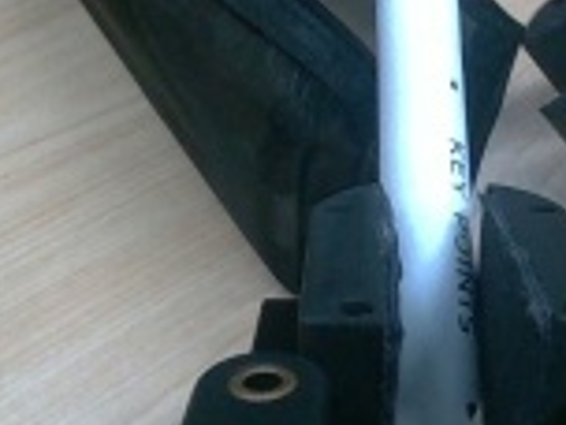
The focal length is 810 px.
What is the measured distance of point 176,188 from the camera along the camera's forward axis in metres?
0.23

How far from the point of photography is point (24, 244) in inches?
8.52

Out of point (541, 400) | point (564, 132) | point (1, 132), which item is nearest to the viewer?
point (541, 400)

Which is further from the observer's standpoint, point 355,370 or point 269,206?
point 269,206

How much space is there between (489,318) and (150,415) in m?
0.11

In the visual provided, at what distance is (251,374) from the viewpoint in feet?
0.24

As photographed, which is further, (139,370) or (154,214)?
(154,214)

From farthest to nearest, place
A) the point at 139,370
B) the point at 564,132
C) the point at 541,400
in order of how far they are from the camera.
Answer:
1. the point at 139,370
2. the point at 564,132
3. the point at 541,400

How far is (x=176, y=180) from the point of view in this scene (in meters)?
0.23

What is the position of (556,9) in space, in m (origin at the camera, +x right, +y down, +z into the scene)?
(0.064, -0.047, 0.183)

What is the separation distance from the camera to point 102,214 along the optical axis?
0.22m

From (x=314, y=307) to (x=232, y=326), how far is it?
4.79 inches

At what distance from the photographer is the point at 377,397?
0.08m

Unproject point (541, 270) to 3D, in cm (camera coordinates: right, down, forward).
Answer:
(2.6, 0.6, 8.0)

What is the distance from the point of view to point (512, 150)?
0.738 feet

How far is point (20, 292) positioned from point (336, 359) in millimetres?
149

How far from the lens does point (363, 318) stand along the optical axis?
0.07m

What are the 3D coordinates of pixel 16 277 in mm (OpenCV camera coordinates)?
(-66, 17, 210)

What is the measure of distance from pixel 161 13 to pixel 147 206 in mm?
59

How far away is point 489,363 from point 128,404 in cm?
11.5

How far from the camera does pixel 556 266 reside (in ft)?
0.26

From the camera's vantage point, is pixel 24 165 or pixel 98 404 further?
pixel 24 165
